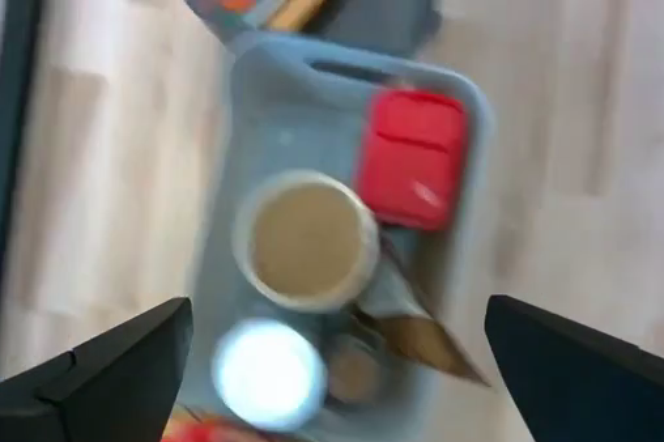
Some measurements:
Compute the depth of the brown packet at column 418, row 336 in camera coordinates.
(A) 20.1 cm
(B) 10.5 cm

A

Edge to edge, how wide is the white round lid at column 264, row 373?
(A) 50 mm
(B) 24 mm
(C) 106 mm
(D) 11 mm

A

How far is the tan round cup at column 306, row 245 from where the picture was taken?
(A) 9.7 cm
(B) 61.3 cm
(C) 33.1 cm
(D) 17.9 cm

D

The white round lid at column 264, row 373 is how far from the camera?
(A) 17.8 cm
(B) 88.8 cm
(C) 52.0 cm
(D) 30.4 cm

A

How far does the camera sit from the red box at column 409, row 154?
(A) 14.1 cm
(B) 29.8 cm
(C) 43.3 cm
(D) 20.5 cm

D

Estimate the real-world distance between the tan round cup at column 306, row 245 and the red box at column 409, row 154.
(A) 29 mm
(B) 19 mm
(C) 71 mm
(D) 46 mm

C

